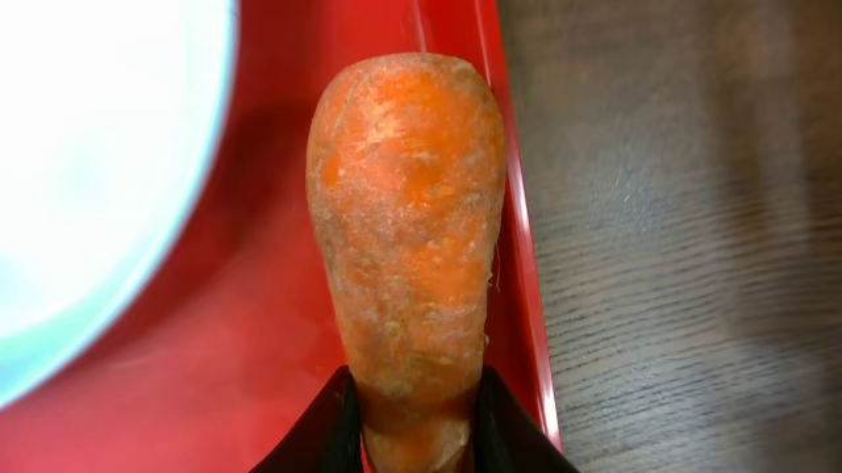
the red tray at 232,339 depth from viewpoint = 10.9 cm
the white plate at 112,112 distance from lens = 9.8 cm
